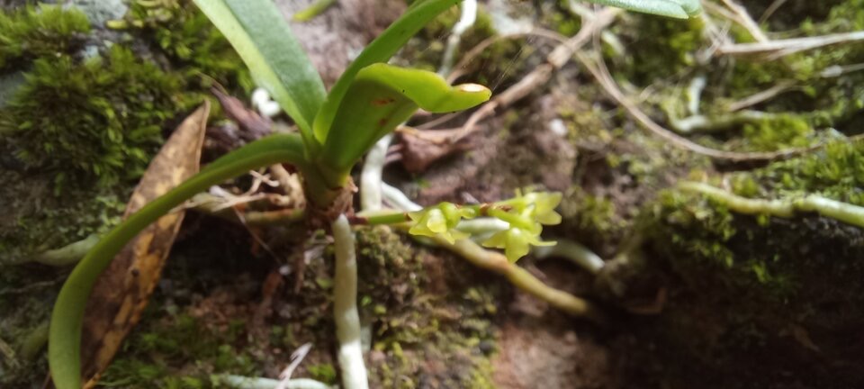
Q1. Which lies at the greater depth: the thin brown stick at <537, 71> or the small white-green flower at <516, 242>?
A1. The thin brown stick

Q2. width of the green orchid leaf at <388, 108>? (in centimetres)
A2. 1.3 cm

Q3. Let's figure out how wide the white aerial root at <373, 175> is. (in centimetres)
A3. 0.5 cm

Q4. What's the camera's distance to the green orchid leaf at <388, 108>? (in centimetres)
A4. 15.7 cm

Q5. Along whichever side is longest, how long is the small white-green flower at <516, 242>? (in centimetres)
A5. 1.5 cm

